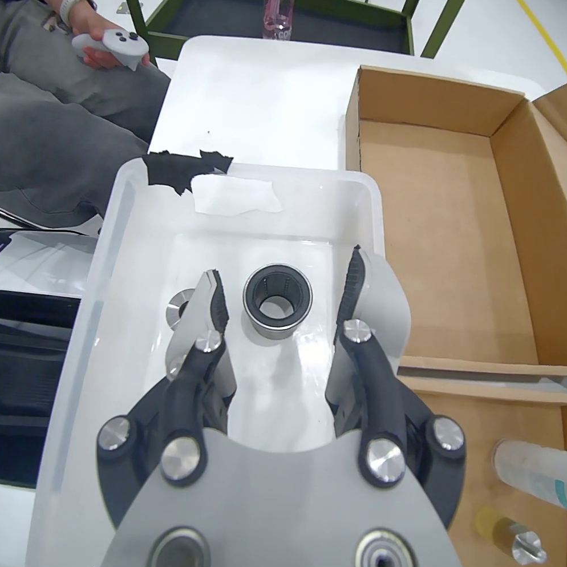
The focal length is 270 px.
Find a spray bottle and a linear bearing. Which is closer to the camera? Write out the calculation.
Spray bottle: pixel (561, 483), depth ≈ 16.4 cm
Linear bearing: pixel (276, 327), depth ≈ 19.5 cm
Comparison: 16.4 < 19.5
Answer: spray bottle
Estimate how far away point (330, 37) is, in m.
0.71
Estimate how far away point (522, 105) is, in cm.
31.0
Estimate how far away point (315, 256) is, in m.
0.29
